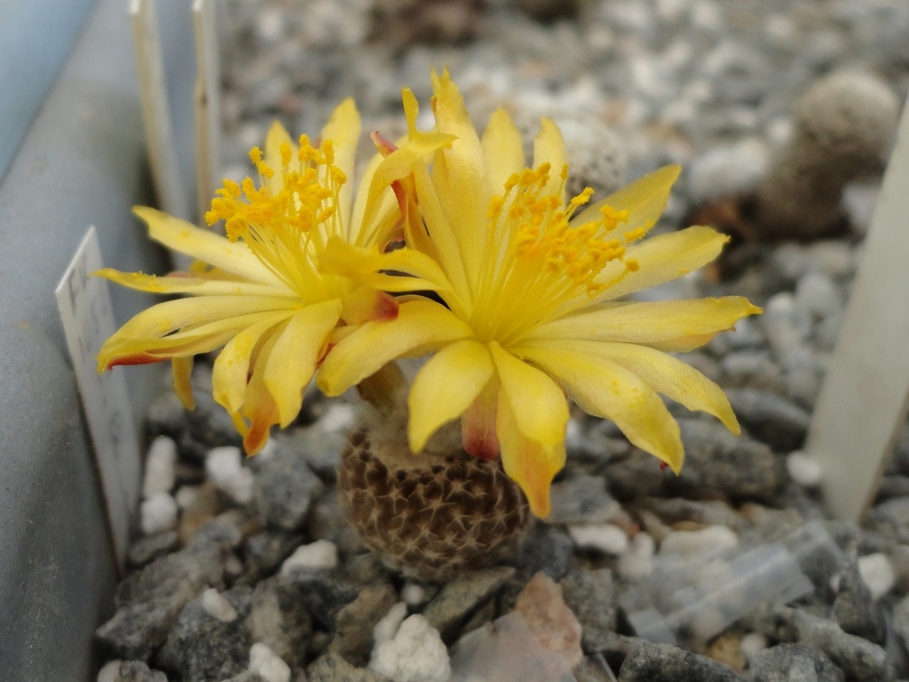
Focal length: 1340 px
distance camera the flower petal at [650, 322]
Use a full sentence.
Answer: In camera coordinates, the flower petal at [650, 322] has a depth of 112 mm.
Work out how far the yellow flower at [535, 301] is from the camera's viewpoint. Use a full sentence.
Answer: The camera's distance to the yellow flower at [535, 301] comes out to 112 mm.
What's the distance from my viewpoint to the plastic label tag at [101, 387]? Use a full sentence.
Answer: Looking through the camera, the plastic label tag at [101, 387] is about 126 mm away.
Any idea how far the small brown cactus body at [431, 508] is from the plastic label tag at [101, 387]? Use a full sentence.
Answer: The distance of the small brown cactus body at [431, 508] from the plastic label tag at [101, 387] is about 35 mm.
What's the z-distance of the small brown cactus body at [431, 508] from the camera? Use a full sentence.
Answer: The small brown cactus body at [431, 508] sits 115 mm from the camera.
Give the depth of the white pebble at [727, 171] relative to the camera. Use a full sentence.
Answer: The range from the camera to the white pebble at [727, 171] is 190 mm.
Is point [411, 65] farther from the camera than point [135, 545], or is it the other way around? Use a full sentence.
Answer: In terms of distance to the camera, between point [411, 65] and point [135, 545] the larger belongs to point [411, 65].
